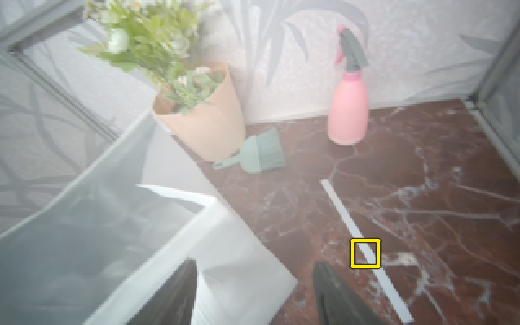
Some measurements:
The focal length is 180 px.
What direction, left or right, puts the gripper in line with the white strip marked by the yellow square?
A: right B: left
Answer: A
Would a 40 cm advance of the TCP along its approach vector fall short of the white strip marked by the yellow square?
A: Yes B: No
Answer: B
